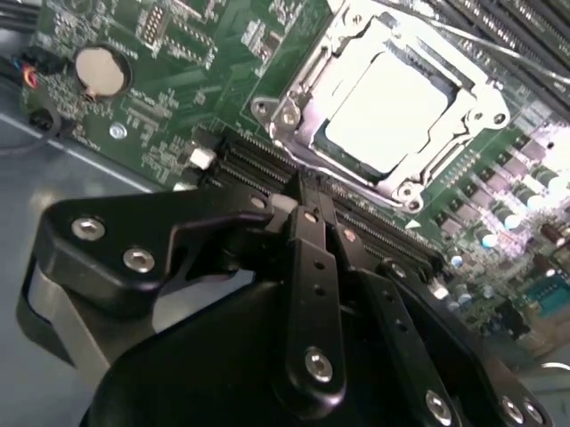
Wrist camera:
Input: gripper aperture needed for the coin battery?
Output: 0.023 m
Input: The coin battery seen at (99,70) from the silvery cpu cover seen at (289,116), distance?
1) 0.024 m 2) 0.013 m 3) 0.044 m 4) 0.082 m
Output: 4
